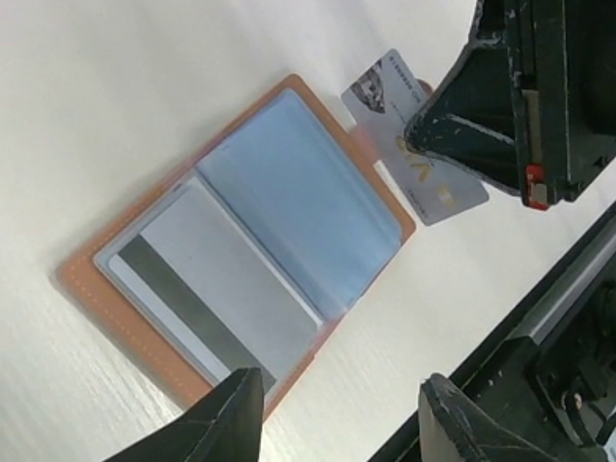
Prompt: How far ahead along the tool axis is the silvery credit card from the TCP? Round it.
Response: Approximately 8 inches

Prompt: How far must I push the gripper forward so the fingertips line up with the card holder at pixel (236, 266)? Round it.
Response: Approximately 4 inches

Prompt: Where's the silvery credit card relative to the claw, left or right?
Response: Right

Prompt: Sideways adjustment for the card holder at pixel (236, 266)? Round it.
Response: 2 inches left

